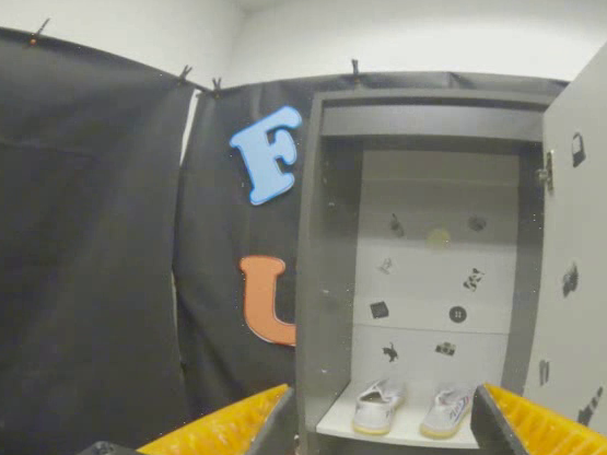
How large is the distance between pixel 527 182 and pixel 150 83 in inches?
47.87

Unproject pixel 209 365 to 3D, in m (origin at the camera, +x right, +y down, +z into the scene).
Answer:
(-0.349, 0.530, 1.103)

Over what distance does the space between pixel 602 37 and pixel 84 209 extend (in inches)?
89.37

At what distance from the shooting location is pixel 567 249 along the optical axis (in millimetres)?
324

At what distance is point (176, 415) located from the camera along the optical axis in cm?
106.4

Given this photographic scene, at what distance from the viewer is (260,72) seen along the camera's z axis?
174.5 centimetres

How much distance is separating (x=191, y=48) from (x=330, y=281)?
172.1 cm

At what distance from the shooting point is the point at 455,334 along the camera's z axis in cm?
66.8

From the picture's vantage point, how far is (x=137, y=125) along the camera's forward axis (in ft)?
3.483

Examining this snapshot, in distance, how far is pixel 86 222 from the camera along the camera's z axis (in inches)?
36.83

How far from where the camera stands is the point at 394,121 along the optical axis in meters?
0.507

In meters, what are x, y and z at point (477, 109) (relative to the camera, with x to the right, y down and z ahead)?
(0.249, -0.210, 0.455)

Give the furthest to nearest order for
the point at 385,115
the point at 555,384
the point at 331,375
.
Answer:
the point at 331,375, the point at 385,115, the point at 555,384

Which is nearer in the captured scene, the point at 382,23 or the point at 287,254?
the point at 287,254

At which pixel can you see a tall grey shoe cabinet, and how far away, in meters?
(324, 292), 0.602 meters

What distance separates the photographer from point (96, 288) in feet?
3.098

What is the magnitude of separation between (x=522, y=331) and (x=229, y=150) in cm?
110.2

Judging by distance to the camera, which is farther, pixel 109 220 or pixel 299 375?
pixel 109 220
